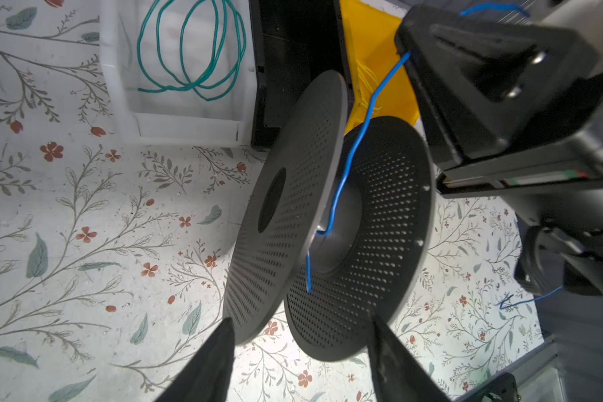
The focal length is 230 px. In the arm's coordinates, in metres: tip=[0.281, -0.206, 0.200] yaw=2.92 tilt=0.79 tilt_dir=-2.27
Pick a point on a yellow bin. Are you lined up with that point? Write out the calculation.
Yellow bin: at (371, 27)
Spot straight below the gripper: (230, 283)
Offset right in the image: about 0.172 m
Offset up in the image: about 0.338 m
Image right, in the arm's axes = (cos(yaw), sin(yaw)) = (cos(2.92), sin(2.92)) = (-0.976, 0.220)
Image up, in the arm's axes = (-sin(yaw), cos(yaw)) = (-0.220, -0.976)
Move = offset right * image right + offset up * image up = 0.172 * (-0.976, 0.220) + 0.338 * (-0.220, -0.976) = (-0.242, -0.292) m
New position = tip + move = (0.281, -0.206) + (-0.242, -0.292) = (0.039, -0.498) m
Distance to move = sqrt((-0.242)^2 + (-0.292)^2) = 0.379 m
Lined up (within 0.02 m)? 0.379 >= 0.02, so no
